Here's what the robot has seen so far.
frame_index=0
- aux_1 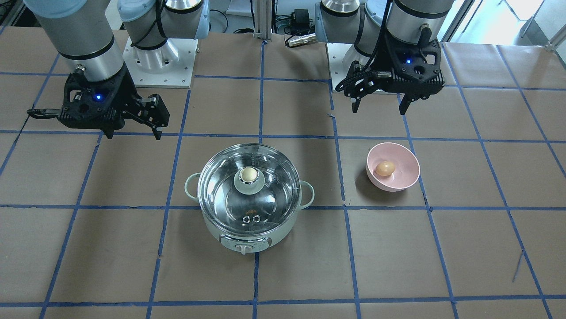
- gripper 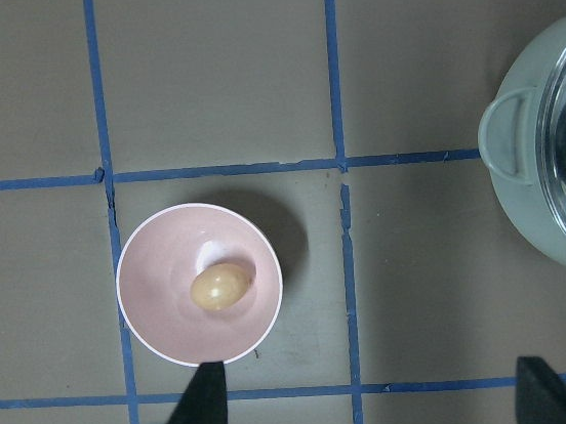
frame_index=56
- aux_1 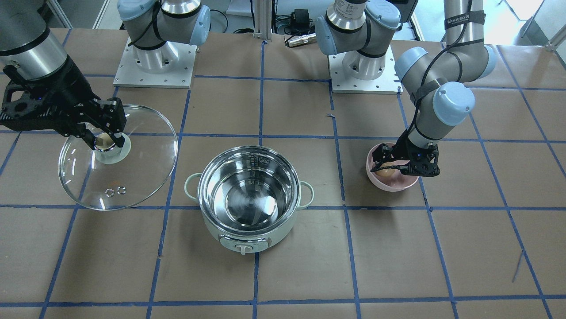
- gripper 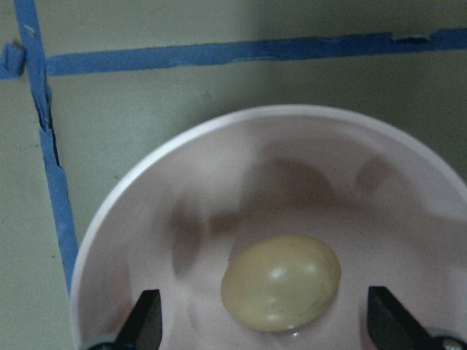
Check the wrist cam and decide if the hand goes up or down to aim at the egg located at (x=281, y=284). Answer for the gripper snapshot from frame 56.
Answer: Up.
